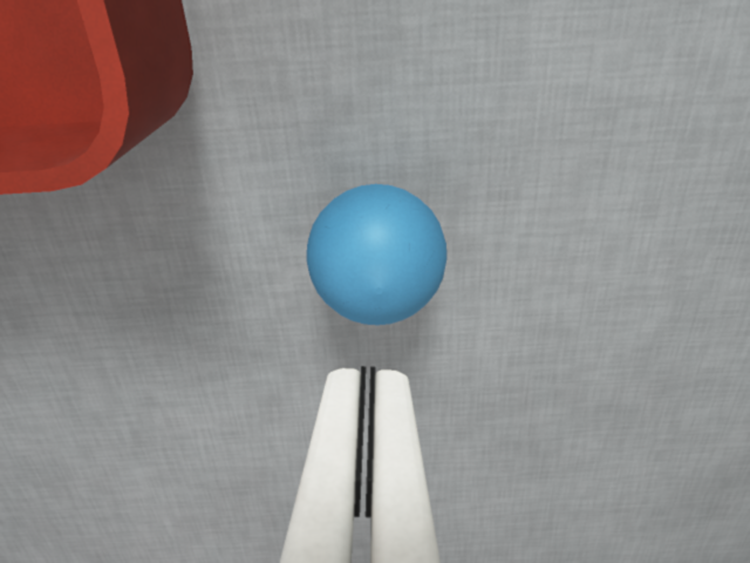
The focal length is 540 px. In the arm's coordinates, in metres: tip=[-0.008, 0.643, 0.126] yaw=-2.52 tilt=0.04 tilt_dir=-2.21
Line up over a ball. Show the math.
Ball: pixel (376, 255)
Spot straight below the gripper: (365, 293)
Gap right in the picture: about 0.002 m
Gap up in the picture: about 0.010 m
Picture right, in the arm's axes = (cos(yaw), sin(yaw)) = (cos(-2.52), sin(-2.52)) = (-0.813, -0.582)
Picture up, in the arm's axes = (-sin(yaw), cos(yaw)) = (0.582, -0.813)
Move = gap right * picture right + gap up * picture up = 0.002 * (-0.813, -0.582) + 0.010 * (0.582, -0.813) = (0.004, -0.009) m
Goal = tip + move = (-0.008, 0.643) + (0.004, -0.009) = (-0.004, 0.634) m
Distance to move = sqrt(0.004^2 + (-0.009)^2) = 0.010 m
Lined up before the move (within 0.02 m)? 0.010 < 0.02, so yes
